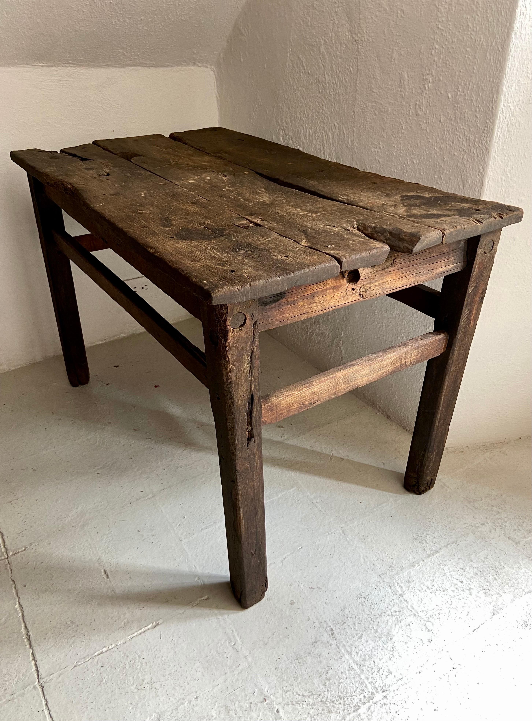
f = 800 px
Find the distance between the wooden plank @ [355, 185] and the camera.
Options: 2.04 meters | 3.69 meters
2.04 meters
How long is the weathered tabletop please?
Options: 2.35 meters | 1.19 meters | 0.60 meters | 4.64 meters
1.19 meters
